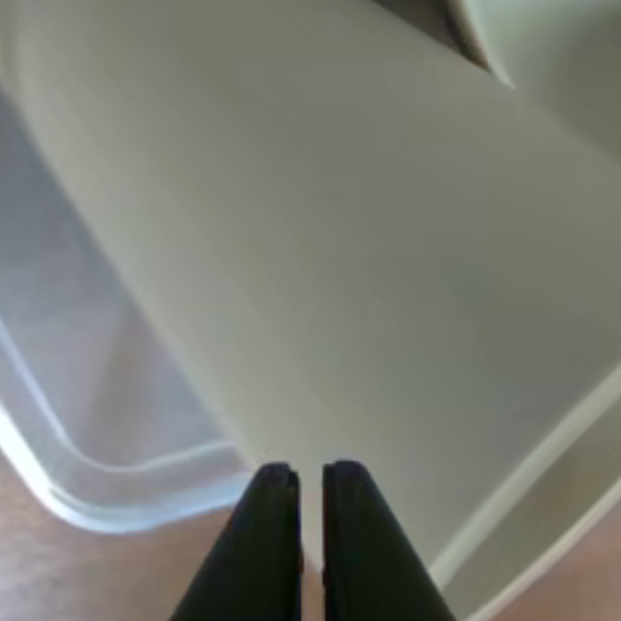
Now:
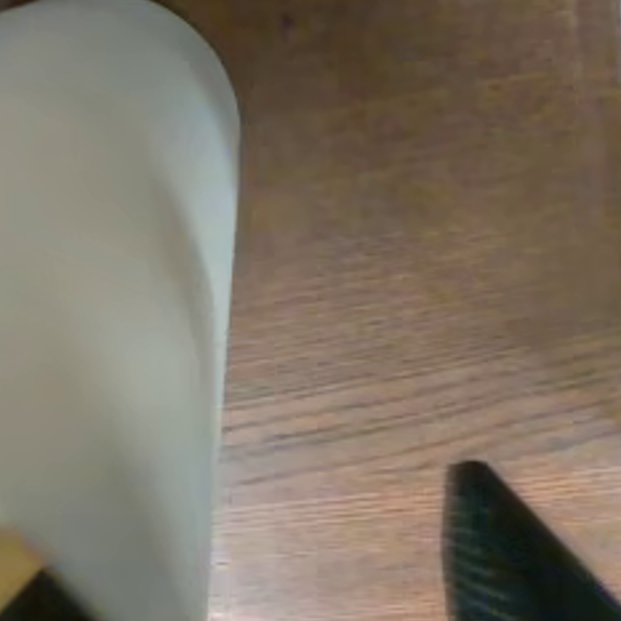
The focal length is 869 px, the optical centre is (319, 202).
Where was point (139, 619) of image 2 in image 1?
on the gripper
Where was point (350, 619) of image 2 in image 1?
out of view
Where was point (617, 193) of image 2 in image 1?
hidden
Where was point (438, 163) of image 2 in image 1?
out of view
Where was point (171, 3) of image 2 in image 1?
out of view
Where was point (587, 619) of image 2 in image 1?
on the gripper
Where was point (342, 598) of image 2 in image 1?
out of view
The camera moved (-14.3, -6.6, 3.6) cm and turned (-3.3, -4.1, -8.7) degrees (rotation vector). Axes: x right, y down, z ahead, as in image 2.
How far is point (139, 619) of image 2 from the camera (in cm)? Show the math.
Same point in image 1: it moves with the camera, so can't triangulate
Depth ≈ 7.4 cm
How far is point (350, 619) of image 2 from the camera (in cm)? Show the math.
Same point in image 1: out of view, so can't triangulate
Depth ≈ 29.2 cm
